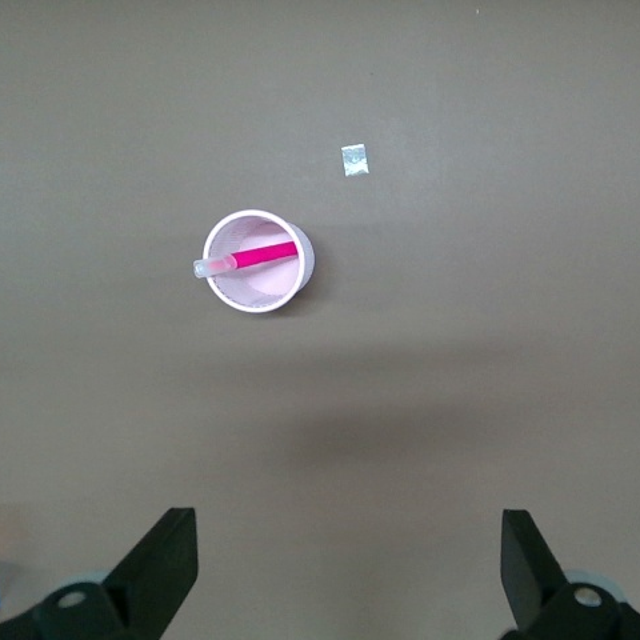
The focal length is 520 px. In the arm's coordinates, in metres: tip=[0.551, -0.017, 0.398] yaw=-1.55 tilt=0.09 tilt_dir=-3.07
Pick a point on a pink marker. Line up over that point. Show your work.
Pink marker: pixel (210, 267)
Spot straight below the gripper: (372, 316)
Gap right in the image: about -0.139 m
Gap up in the image: about 0.063 m
Image right, in the arm's axes = (cos(yaw), sin(yaw)) = (cos(-1.55), sin(-1.55)) = (0.021, -1.000)
Image up, in the arm's axes = (-sin(yaw), cos(yaw)) = (1.000, 0.021)
Move = gap right * image right + gap up * image up = -0.139 * (0.021, -1.000) + 0.063 * (1.000, 0.021) = (0.060, 0.140) m
New position = tip + move = (0.551, -0.017) + (0.060, 0.140) = (0.611, 0.123) m
Distance to move = sqrt(0.060^2 + 0.140^2) = 0.152 m
Lined up before moving (within 0.02 m)? 0.152 >= 0.02, so no
